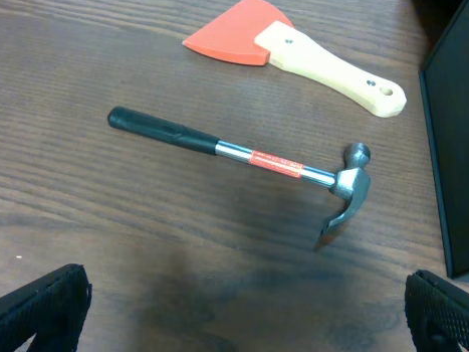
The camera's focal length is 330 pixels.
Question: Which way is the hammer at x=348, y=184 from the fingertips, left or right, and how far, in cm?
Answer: Right by 6.2 centimeters.

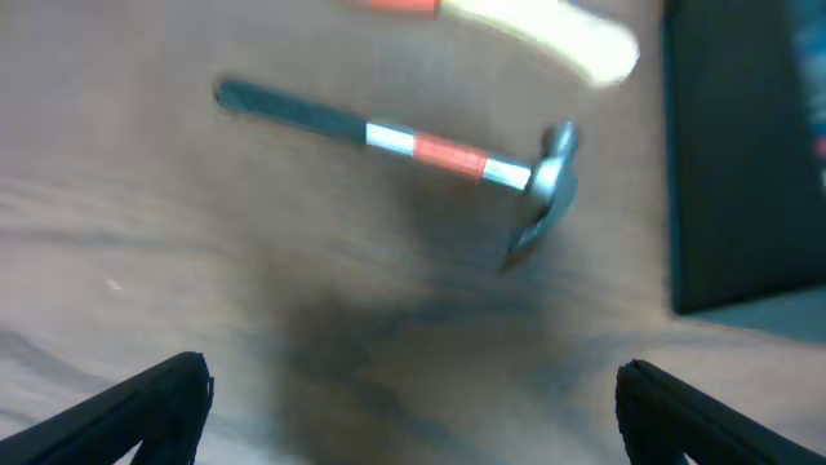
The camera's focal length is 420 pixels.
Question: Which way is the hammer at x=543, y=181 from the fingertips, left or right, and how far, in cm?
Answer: Right by 5.9 centimeters.

